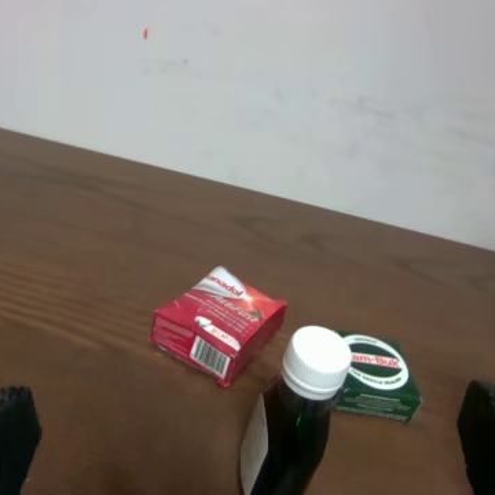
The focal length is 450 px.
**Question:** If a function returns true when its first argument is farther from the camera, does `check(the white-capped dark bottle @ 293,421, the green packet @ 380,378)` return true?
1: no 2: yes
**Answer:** 1

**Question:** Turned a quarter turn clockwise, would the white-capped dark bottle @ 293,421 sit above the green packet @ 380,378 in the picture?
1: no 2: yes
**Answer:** 2

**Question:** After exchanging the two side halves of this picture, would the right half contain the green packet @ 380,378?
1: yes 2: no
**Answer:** 2

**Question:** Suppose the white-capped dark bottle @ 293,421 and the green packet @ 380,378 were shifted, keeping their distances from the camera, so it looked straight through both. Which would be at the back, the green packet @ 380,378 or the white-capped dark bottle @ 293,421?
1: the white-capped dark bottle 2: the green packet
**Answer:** 2

